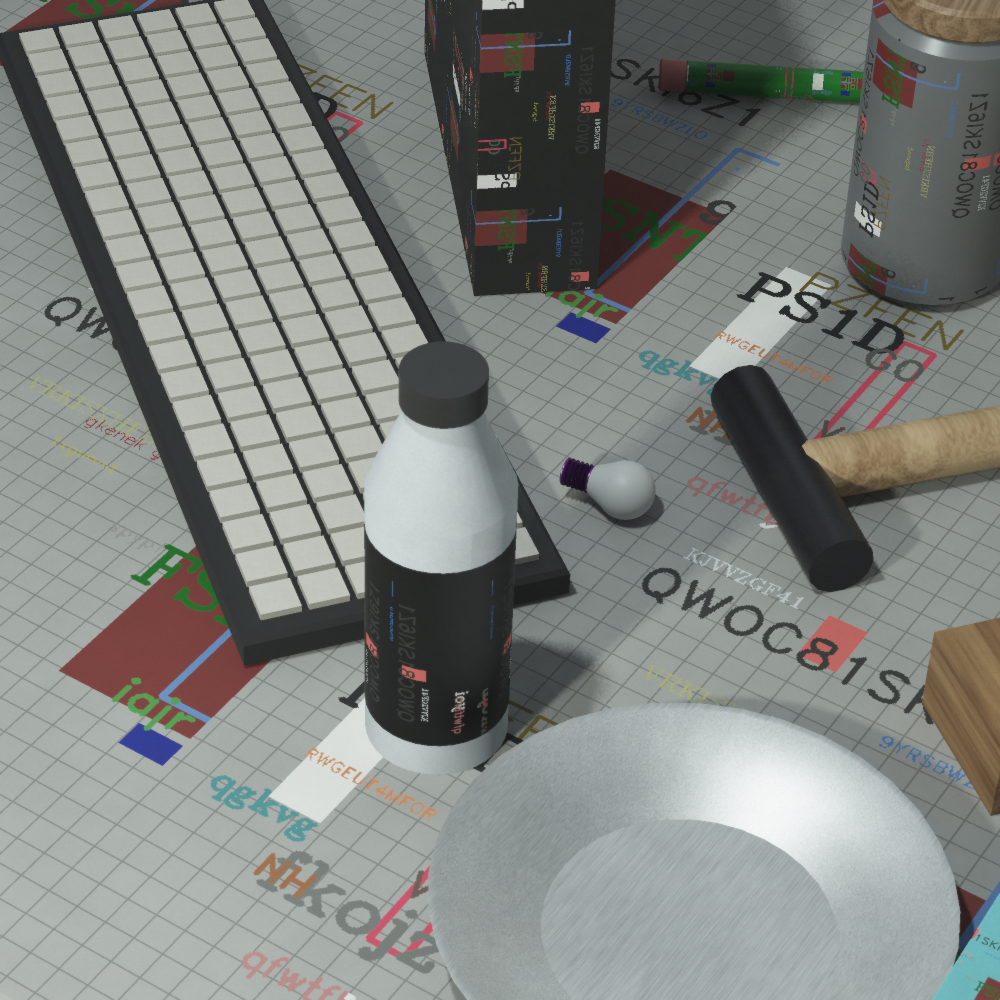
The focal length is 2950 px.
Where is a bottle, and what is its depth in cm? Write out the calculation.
Position in the image: (439, 570)
Edges: (364, 558), (514, 558)
Size in pixels = 514 - 364 = 150 px
True size ≈ 5.2 cm
Distance = focal length · true size / size in pixels = 2950 · 5.2 / 150 = 102.3 cm
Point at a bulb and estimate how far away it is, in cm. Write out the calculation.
Position in the image: (612, 486)
Edges: (571, 487), (655, 491)
Size in pixels = √((655 - 571)² + (491 - 487)²) = 84 px
True size ≈ 3.5 cm
Distance = focal length · true size / size in pixels = 2950 · 3.5 / 84 = 122.9 cm
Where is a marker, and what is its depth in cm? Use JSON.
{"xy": [760, 80], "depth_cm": 139.0}
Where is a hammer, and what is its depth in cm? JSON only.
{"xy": [840, 468], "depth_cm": 116.9}
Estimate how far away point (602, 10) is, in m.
1.189
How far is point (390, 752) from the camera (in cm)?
106.8
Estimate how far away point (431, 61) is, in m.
1.389
